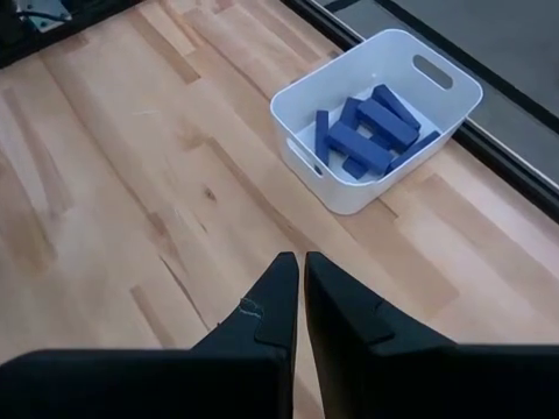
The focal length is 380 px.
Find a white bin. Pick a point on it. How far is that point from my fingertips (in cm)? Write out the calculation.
Where the fingertips would meet: at (307, 271), depth ≈ 10.9 cm
White bin: at (380, 62), depth ≈ 45.9 cm
Ahead = object depth − fingertip depth = 45.9 − 10.9 = 35.0 cm
Right of the fingertips ≈ 12.3 cm
Down from the fingertips ≈ -19.4 cm
Distance = √(ahead² + right² + down²) = √(35.0² + 12.3² + (-19.4)²) = 41.9 cm
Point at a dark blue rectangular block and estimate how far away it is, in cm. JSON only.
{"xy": [429, 140], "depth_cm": 42.4}
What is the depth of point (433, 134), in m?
0.430
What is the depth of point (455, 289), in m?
0.376
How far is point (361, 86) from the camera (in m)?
0.473
